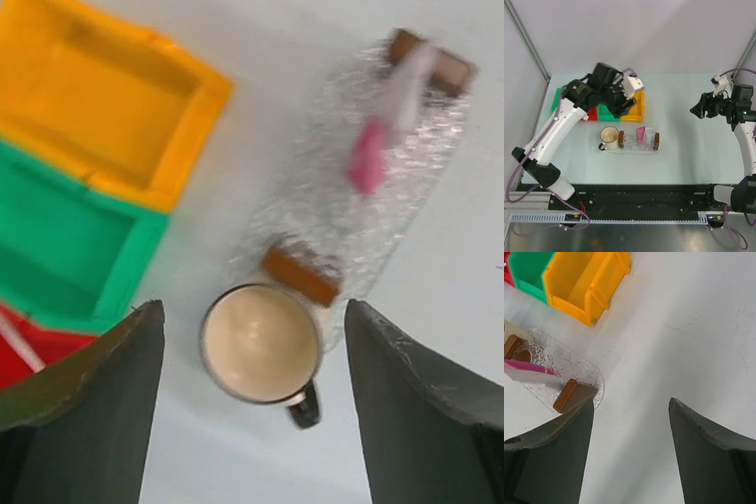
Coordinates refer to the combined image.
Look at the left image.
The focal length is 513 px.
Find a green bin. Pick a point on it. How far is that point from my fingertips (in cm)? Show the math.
Where the fingertips would meet: at (253, 303), depth ≈ 14.9 cm
Green bin: at (34, 232), depth ≈ 48.4 cm
Forward = object depth - fingertip depth = 48.4 - 14.9 = 33.5 cm
Right of the fingertips ≈ -21.2 cm
Down from the fingertips ≈ -2.7 cm
Straight-line distance = sqrt(forward^2 + right^2 + down^2) = sqrt(33.5^2 + (-21.2)^2 + (-2.7)^2) = 39.7 cm
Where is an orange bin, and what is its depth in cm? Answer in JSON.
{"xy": [85, 95], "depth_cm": 45.6}
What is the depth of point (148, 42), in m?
0.37
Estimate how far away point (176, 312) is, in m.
0.47
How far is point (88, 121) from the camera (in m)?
0.46
